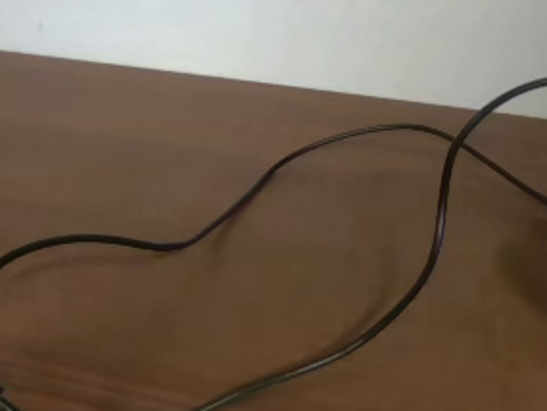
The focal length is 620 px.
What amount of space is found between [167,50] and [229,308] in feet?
1.199

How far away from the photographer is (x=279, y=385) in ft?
1.057

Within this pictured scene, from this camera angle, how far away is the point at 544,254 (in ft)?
1.393

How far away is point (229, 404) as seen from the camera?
1.018 feet

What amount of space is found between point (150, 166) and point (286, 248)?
14.4cm

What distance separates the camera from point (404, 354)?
0.344 meters

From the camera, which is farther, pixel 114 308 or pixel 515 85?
pixel 515 85

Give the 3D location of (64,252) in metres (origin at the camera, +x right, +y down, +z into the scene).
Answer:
(-0.131, 0.029, 0.399)

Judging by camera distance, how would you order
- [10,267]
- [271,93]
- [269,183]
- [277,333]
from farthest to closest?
[271,93] > [269,183] > [10,267] > [277,333]

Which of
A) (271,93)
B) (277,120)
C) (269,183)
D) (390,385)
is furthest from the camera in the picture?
(271,93)

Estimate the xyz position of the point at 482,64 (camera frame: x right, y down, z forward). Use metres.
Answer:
(0.205, -0.138, 0.596)

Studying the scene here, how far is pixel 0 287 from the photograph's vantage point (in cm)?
37.0

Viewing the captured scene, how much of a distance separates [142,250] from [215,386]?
11.9cm

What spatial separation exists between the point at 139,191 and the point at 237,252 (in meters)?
0.102

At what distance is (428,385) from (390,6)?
1.251 ft

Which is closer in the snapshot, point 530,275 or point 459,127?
point 530,275

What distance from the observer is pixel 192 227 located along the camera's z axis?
430 millimetres

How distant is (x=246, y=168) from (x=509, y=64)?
288 mm

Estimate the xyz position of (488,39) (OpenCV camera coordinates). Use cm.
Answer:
(20.7, -16.0, 58.2)

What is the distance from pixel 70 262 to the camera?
39.2 cm

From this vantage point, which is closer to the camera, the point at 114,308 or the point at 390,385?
the point at 390,385

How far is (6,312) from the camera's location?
1.157 feet

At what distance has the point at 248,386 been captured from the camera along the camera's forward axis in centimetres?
31.7
